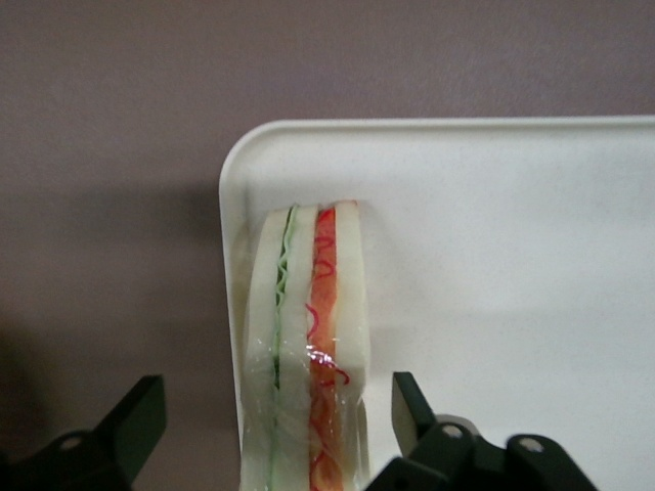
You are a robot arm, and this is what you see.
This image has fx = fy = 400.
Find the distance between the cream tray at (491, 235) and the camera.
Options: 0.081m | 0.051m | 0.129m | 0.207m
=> 0.207m
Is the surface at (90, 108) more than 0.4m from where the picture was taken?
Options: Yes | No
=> No
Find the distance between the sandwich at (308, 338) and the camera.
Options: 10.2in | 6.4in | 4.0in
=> 6.4in
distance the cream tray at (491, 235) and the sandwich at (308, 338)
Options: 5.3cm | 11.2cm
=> 11.2cm
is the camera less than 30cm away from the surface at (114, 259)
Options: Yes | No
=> Yes
